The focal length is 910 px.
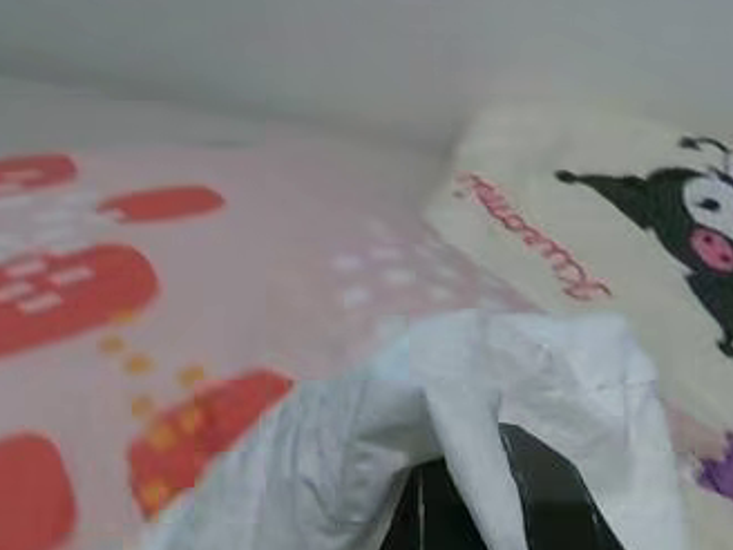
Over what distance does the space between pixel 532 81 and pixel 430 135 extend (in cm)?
11.5

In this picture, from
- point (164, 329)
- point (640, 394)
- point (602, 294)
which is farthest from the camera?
point (602, 294)

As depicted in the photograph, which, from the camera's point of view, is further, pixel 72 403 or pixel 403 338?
pixel 72 403

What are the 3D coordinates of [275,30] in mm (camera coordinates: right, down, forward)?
(-86, -236, 883)

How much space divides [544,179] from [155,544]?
0.654 meters

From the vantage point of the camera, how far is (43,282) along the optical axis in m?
0.388

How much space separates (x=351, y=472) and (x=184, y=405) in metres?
0.256

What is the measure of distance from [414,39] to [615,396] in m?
0.778

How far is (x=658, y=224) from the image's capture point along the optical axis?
2.435ft

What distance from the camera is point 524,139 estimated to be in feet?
2.611

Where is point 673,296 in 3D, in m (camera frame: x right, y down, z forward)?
(0.241, 0.017, 0.685)

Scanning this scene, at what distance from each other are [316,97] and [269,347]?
0.584 meters

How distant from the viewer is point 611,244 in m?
0.712

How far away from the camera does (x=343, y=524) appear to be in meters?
0.100

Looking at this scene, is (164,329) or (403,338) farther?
(164,329)

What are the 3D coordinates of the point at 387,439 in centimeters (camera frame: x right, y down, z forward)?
(0.2, 1.8, 9.5)

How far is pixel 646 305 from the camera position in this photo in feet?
2.194

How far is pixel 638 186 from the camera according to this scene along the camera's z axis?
772 mm

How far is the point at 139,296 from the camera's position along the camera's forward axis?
382mm

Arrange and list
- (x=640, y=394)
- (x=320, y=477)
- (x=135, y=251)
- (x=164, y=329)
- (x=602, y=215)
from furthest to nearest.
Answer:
(x=602, y=215) > (x=135, y=251) > (x=164, y=329) > (x=640, y=394) > (x=320, y=477)

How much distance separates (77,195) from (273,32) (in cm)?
47.9

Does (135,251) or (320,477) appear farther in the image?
(135,251)

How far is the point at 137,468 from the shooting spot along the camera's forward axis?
32.9cm
